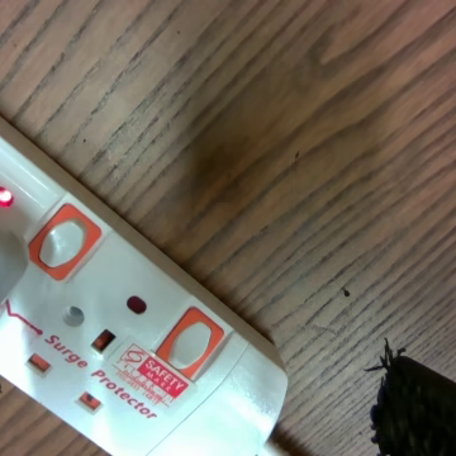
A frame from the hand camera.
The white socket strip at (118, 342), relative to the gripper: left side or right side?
For the white socket strip at (118, 342), it's left.
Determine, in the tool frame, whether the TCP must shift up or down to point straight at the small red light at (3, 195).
For pointing at the small red light at (3, 195), the required vertical shift in the gripper's frame is up.
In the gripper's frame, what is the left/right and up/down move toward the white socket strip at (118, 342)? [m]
It's 0.023 m left and 0.023 m down in the gripper's frame.
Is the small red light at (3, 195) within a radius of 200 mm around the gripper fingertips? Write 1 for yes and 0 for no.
1
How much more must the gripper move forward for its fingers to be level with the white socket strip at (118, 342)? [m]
Close to 0.039 m.
